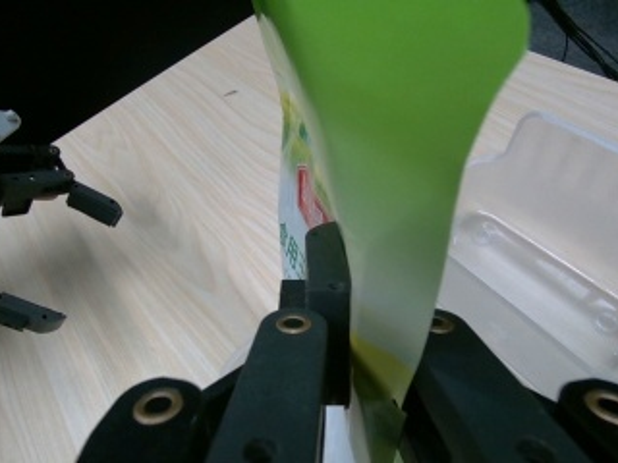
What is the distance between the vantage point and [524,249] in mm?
282

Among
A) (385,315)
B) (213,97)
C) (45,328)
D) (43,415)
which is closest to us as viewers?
(385,315)

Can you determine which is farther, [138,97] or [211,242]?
[138,97]

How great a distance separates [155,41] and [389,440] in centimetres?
70.0

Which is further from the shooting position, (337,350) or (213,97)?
(213,97)

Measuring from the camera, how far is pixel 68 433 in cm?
27.5

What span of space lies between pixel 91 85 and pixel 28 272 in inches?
14.50

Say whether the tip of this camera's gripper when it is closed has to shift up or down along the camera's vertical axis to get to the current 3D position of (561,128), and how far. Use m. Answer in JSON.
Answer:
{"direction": "up", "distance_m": 0.061}

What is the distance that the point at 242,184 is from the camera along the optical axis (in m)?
0.368

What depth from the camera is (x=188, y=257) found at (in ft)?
1.101

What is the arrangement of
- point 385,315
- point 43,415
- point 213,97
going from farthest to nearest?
1. point 213,97
2. point 43,415
3. point 385,315

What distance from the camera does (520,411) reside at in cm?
5.5

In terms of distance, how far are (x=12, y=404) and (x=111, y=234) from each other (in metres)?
0.146

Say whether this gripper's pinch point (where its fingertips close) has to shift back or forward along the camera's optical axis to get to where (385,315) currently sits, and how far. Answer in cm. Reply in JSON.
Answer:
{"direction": "back", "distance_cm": 5.0}

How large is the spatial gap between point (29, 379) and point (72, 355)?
3.4 centimetres

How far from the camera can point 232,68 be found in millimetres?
469

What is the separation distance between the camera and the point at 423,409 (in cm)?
6.5

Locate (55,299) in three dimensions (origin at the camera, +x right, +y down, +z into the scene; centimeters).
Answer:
(-20.8, 5.6, 33.9)

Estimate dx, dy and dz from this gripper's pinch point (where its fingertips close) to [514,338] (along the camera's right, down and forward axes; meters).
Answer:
(0.116, 0.058, 0.140)

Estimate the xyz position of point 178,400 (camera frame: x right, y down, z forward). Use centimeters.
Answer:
(-1.9, 2.4, 5.9)

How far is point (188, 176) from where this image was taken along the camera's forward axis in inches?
15.26

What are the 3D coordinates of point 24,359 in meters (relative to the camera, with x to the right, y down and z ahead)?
(-0.216, 0.097, 0.313)

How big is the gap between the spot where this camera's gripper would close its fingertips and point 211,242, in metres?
0.243

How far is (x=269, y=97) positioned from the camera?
0.426 m

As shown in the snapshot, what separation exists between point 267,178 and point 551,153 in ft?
0.705

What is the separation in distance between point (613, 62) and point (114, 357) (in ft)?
4.812

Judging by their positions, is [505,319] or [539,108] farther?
[539,108]
